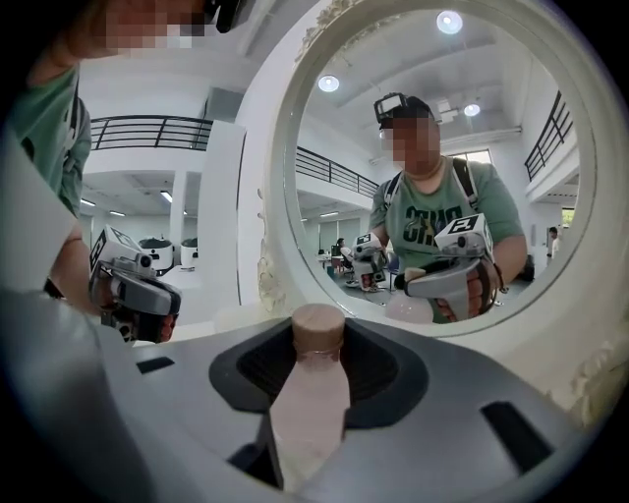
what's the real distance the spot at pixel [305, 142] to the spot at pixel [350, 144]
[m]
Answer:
Somewhere around 1.788 meters.
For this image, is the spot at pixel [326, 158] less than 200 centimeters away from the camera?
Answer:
no
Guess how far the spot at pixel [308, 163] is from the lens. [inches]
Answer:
Roughly 139.0 inches from the viewpoint.
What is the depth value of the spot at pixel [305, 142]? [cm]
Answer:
Roughly 330.6 centimeters.
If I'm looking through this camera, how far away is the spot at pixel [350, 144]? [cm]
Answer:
The depth is 419.8 centimeters.
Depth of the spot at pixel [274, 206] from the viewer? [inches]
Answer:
About 11.4 inches.
